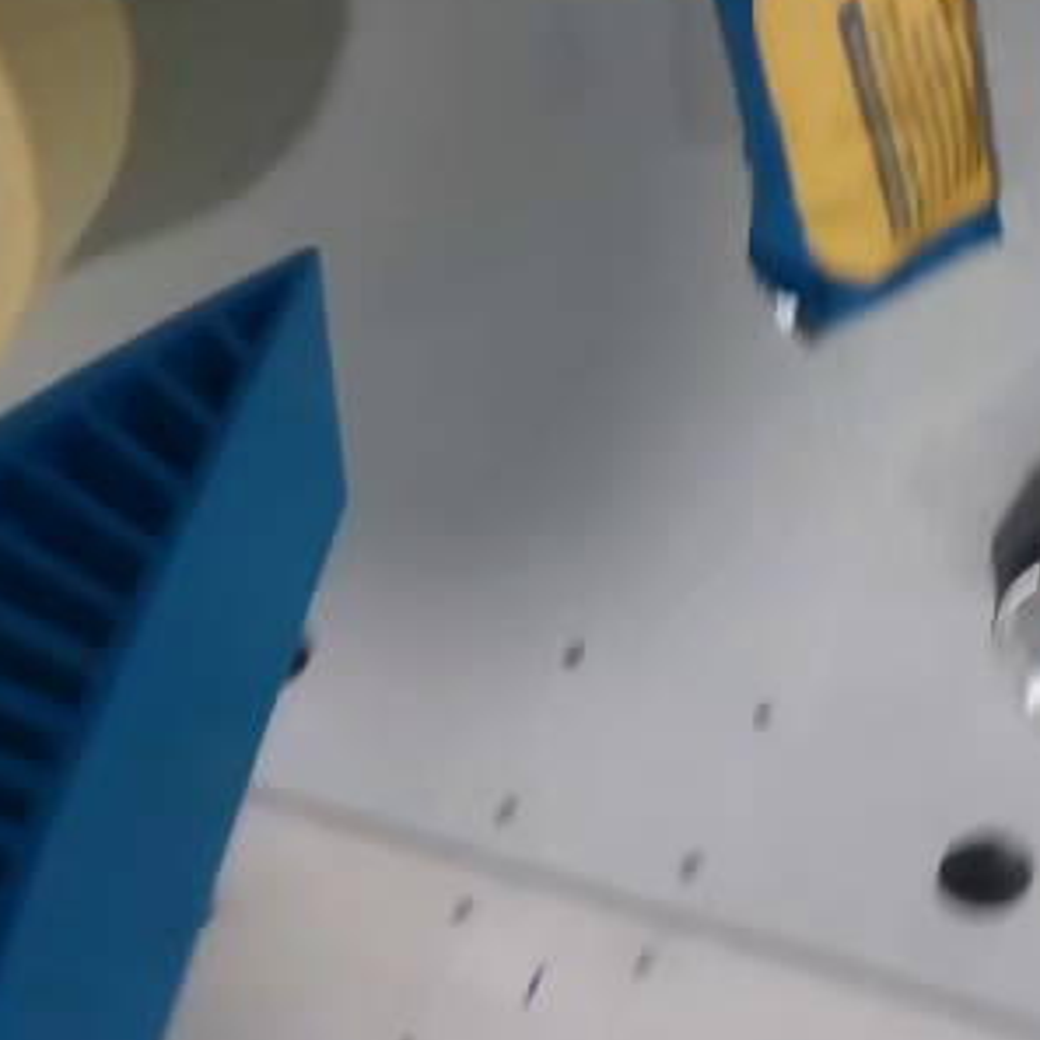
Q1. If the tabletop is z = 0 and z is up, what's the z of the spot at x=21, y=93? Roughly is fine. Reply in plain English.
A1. The spot at x=21, y=93 is 0.05 m above the tabletop.

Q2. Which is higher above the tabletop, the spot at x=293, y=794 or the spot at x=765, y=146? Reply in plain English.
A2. Of the spot at x=293, y=794 and the spot at x=765, y=146, the spot at x=765, y=146 is higher.

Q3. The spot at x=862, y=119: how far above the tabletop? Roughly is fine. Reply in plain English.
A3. The spot at x=862, y=119 is 0.03 m above the tabletop.

